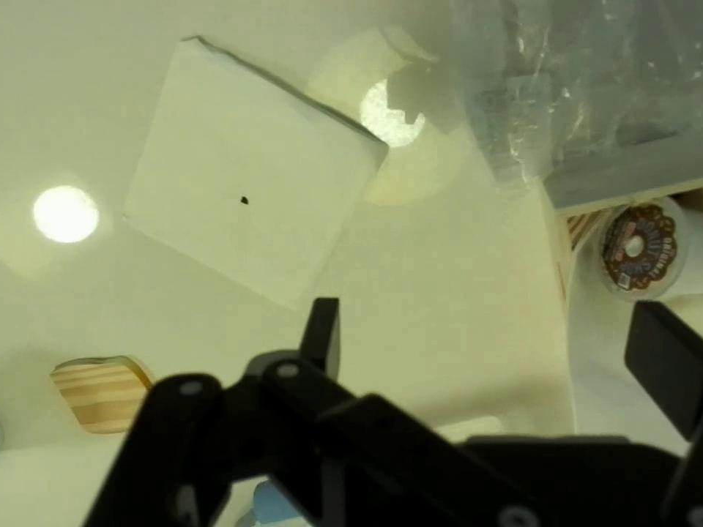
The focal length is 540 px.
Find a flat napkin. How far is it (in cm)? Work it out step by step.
Pixel: (253, 168)
Edge pixels: (152, 124), (343, 227)
Apparent size = √((343 − 152)² + (227 − 124)²) = 217 px
Real size ≈ 12.1 cm
Depth = focal length × real size ÷ apparent size = 540 × 12.1 ÷ 217 = 30.1 cm
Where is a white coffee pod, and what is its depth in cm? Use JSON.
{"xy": [641, 249], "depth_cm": 23.2}
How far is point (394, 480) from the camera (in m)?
0.080
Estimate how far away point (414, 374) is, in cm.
36.3
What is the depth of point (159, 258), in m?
0.343
